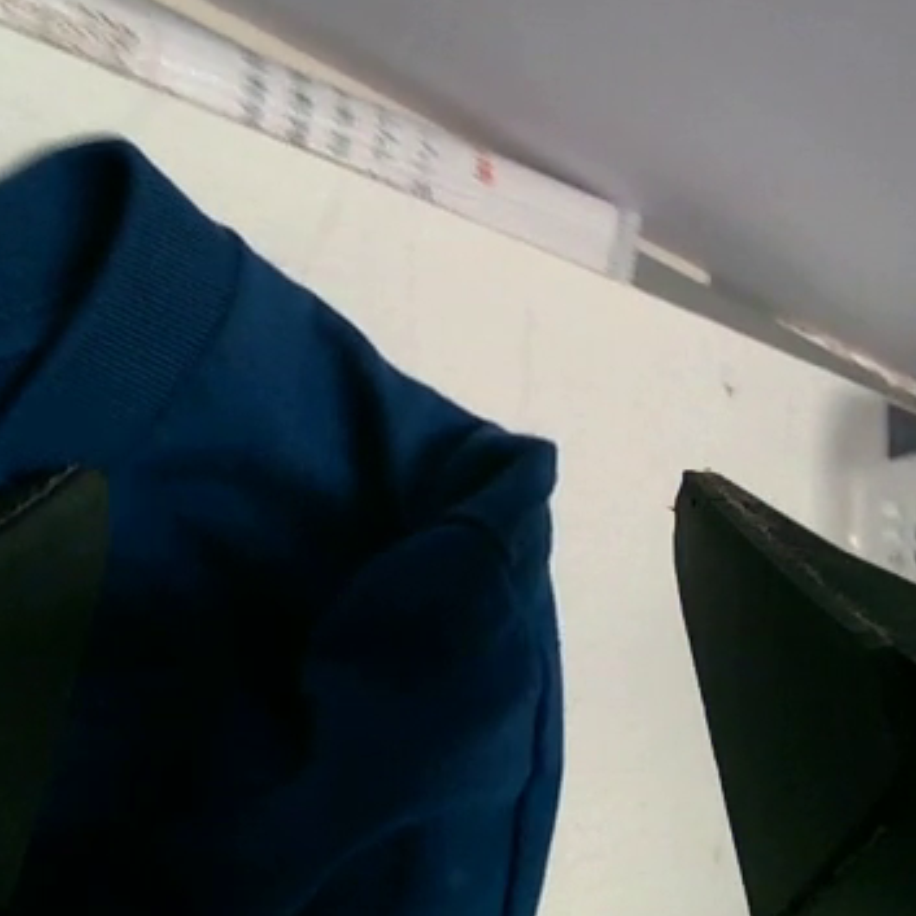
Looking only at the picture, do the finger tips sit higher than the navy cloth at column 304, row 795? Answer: Yes.
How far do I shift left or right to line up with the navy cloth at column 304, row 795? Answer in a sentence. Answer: Seen from the wrist camera, the navy cloth is offset from the fingertips by 1.1 centimetres to the left.
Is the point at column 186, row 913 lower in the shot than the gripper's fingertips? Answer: Yes.
